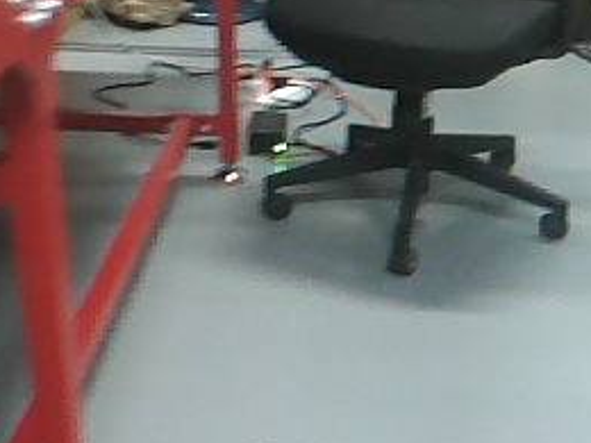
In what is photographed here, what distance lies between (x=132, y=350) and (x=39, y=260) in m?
0.742

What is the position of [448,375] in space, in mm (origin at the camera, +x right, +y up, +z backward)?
(247, -249, -1781)

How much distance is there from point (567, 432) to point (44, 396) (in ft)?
2.706

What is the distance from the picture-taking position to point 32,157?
3.520ft

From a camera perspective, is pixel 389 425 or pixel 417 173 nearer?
pixel 389 425

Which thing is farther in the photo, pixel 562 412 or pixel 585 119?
pixel 585 119

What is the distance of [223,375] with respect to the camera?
1.773m

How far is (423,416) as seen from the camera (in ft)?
5.501

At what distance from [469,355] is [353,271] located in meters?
0.347

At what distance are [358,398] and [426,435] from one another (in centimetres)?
13.7

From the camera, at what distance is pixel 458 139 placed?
8.186 feet

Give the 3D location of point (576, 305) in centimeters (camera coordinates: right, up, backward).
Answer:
(51.0, -15.2, -201.0)

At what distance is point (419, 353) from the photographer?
1.848 metres

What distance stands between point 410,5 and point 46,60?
1186 mm

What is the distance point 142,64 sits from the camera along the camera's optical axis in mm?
3254

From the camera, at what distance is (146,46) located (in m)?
3.408

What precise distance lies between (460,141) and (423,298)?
0.586 metres

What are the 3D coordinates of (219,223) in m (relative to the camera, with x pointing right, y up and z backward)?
(-0.154, -0.005, -2.296)

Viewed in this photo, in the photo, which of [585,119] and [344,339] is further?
[585,119]

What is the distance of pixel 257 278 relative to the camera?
2.083m

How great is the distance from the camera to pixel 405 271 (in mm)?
2089
